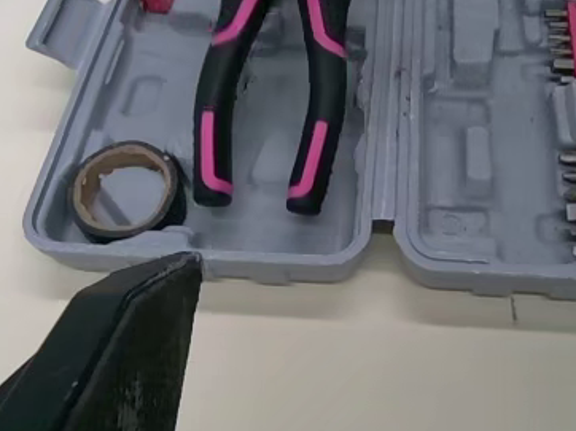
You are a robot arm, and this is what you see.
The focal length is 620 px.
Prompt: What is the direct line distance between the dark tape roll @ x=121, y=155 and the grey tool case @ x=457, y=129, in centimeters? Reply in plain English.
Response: 12.7 centimeters or so.

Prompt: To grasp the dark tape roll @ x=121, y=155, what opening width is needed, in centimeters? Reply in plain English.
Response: Close to 4.0 centimeters.

